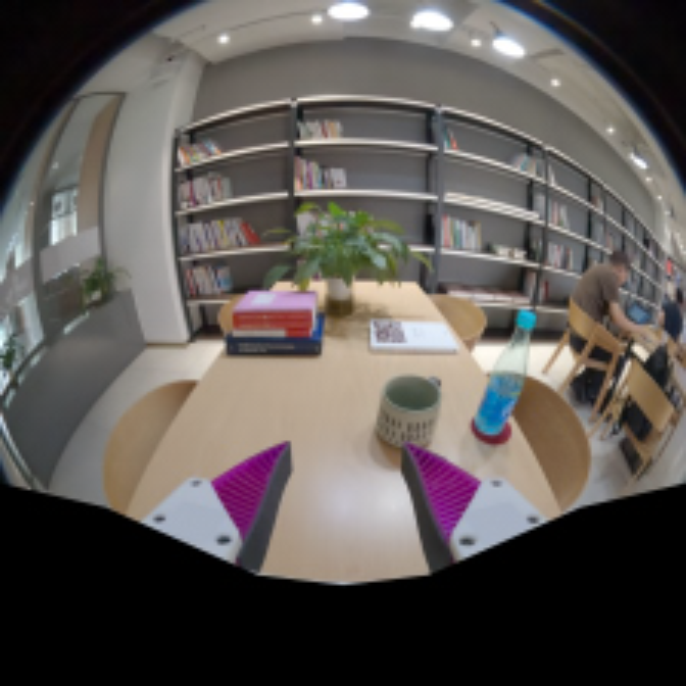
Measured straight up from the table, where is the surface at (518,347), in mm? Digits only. 179
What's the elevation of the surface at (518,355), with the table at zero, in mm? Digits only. 168
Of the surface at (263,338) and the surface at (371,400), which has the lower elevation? surface at (371,400)
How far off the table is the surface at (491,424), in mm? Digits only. 33
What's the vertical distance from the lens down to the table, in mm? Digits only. 347
